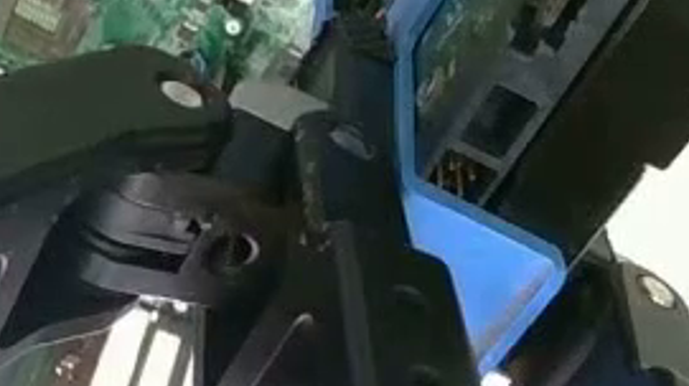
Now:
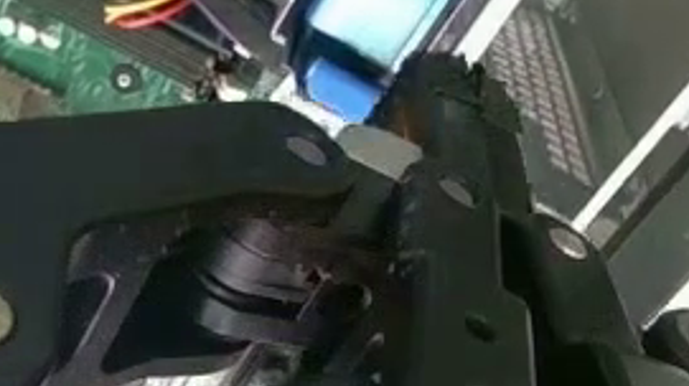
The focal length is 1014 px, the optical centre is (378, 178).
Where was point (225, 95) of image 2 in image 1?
out of view
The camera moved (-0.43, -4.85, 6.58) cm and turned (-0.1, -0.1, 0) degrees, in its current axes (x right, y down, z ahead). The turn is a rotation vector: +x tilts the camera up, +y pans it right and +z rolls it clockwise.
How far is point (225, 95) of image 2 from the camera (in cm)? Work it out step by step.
In image 1: out of view, so can't triangulate
Depth by eye ≈ 35.2 cm
